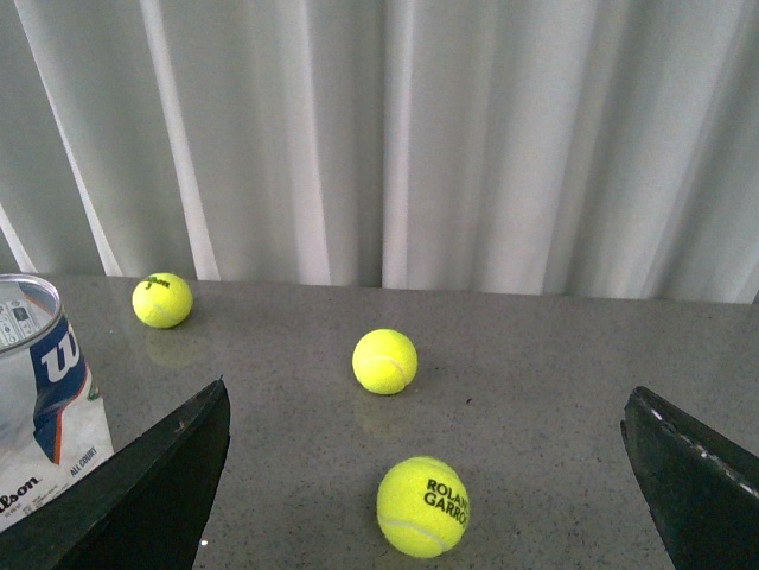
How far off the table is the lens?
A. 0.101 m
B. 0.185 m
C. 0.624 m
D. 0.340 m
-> D. 0.340 m
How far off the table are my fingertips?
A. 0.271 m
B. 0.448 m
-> A. 0.271 m
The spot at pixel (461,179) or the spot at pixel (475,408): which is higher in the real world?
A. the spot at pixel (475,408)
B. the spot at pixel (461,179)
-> B. the spot at pixel (461,179)
